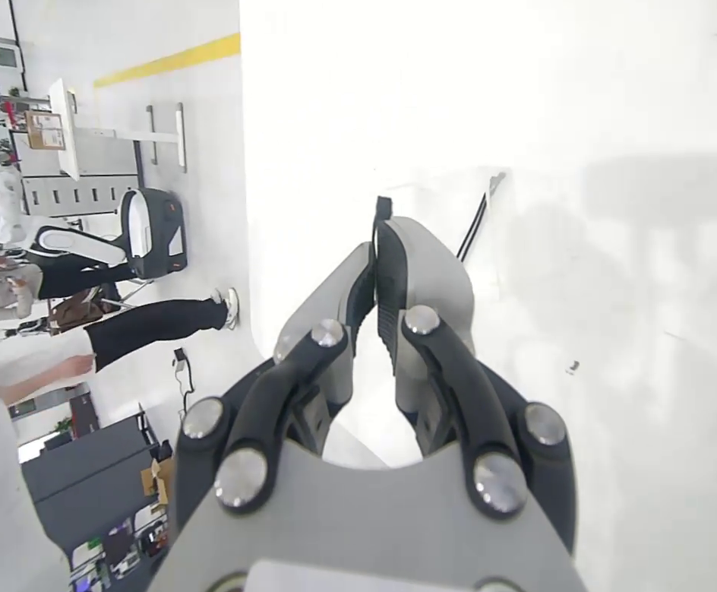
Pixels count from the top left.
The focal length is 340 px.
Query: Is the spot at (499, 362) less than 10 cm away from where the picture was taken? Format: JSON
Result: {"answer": false}
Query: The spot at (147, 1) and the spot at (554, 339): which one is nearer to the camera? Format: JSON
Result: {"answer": "spot at (554, 339)"}
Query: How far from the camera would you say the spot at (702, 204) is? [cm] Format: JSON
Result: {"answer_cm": 16.8}
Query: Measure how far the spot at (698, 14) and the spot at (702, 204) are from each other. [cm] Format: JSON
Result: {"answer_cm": 9.8}
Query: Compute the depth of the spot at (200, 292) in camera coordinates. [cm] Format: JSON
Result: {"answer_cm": 278.2}
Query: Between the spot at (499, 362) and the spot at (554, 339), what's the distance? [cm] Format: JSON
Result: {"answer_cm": 5.1}
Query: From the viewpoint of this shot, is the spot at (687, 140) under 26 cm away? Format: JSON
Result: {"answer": true}
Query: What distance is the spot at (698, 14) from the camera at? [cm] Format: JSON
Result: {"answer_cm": 14.3}
